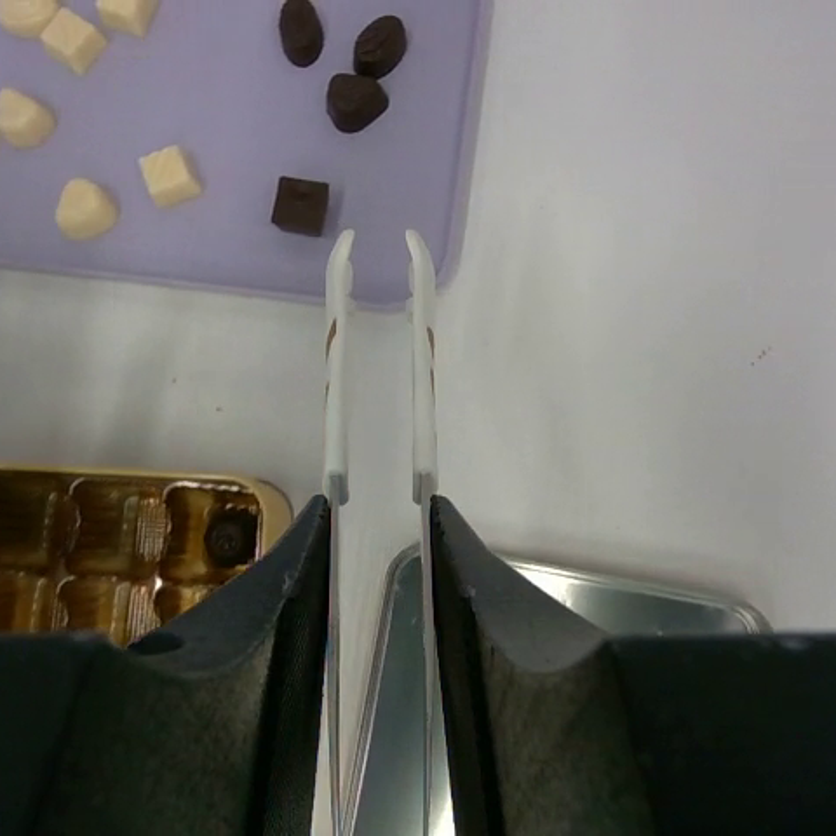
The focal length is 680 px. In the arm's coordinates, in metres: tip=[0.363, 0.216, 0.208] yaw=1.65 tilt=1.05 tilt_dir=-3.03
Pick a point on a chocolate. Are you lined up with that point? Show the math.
Chocolate: at (382, 42)
Going straight down, the gripper lands at: (404, 532)
Gap right in the picture ≈ -0.008 m
Gap up in the picture ≈ 0.262 m
Picture right, in the arm's axes = (cos(yaw), sin(yaw)) = (cos(1.65), sin(1.65)) = (-0.079, 0.997)
Picture up, in the arm's axes = (-sin(yaw), cos(yaw)) = (-0.997, -0.079)
Move = gap right × picture right + gap up × picture up = -0.008 × (-0.079, 0.997) + 0.262 × (-0.997, -0.079) = (-0.261, -0.029) m
New position = tip + move = (0.363, 0.216) + (-0.261, -0.029) = (0.102, 0.187) m
Length of the move = √((-0.261)² + (-0.029)²) = 0.263 m
Lined up (within 0.02 m)? 0.263 ≥ 0.02, so no
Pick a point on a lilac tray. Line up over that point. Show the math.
Lilac tray: at (208, 86)
Going straight down, the gripper lands at: (404, 532)
Gap right in the picture ≈ -0.108 m
Gap up in the picture ≈ 0.251 m
Picture right, in the arm's axes = (cos(yaw), sin(yaw)) = (cos(1.65), sin(1.65)) = (-0.079, 0.997)
Picture up, in the arm's axes = (-sin(yaw), cos(yaw)) = (-0.997, -0.079)
Move = gap right × picture right + gap up × picture up = -0.108 × (-0.079, 0.997) + 0.251 × (-0.997, -0.079) = (-0.242, -0.128) m
New position = tip + move = (0.363, 0.216) + (-0.242, -0.128) = (0.121, 0.088) m
Length of the move = √((-0.242)² + (-0.128)²) = 0.274 m
Lined up before moving (within 0.02 m)? 0.274 ≥ 0.02, so no
